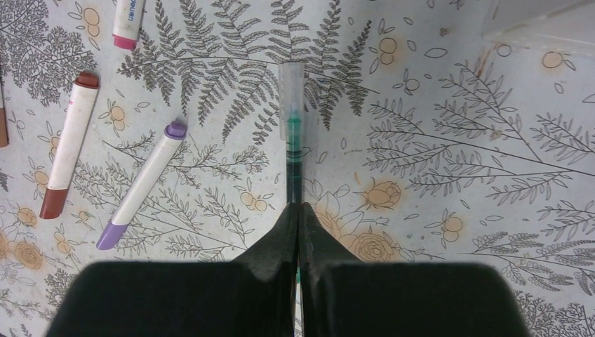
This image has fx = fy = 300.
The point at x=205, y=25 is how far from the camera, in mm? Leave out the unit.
175
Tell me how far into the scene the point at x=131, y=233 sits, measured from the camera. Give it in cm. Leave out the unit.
23.3
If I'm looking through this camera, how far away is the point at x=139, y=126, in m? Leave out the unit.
0.204
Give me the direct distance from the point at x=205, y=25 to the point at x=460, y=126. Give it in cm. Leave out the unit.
15.5
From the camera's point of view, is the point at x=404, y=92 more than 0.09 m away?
yes
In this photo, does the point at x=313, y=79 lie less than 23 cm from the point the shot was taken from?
yes
